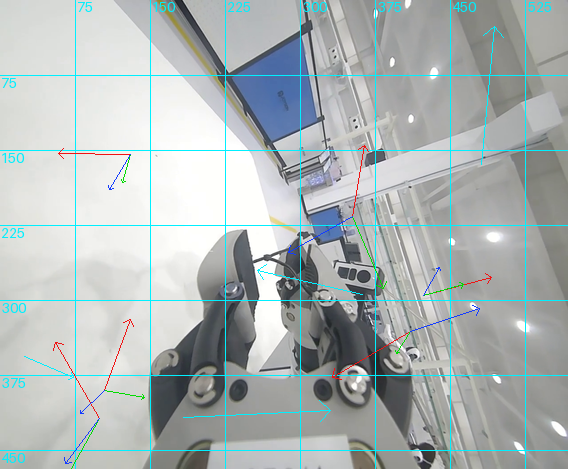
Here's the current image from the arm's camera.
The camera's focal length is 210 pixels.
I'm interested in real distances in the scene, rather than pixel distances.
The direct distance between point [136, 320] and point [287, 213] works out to 2.9 m.
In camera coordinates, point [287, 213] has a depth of 3.0 m.
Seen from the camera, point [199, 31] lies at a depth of 1.5 m.
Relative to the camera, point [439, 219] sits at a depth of 4.1 m.
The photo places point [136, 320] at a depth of 0.2 m.
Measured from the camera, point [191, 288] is 0.3 m away.
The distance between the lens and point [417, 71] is 3.5 m.
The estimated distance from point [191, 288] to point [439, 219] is 5.2 m.
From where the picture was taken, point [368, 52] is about 4.5 m away.
